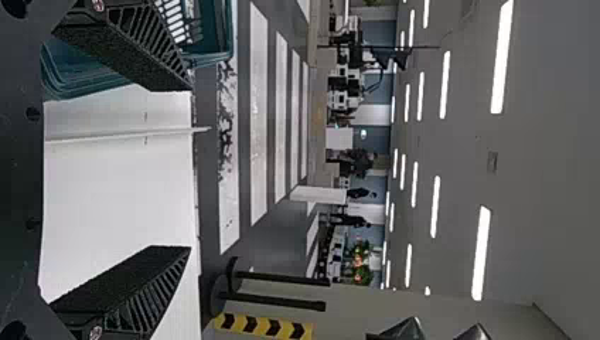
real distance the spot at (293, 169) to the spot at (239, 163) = 2.36 meters
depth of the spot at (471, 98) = 4.48 meters
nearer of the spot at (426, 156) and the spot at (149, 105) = the spot at (149, 105)
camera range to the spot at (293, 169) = 5.20 meters
